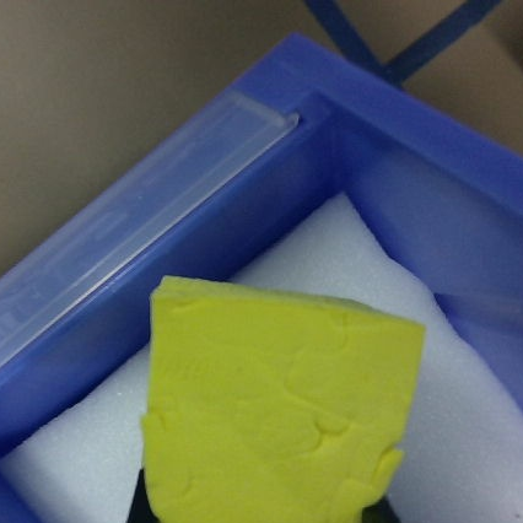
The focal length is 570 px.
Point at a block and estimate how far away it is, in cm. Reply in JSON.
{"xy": [273, 435], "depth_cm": 11.8}
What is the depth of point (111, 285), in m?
0.178
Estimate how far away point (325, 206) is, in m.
0.209
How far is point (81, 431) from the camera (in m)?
0.217
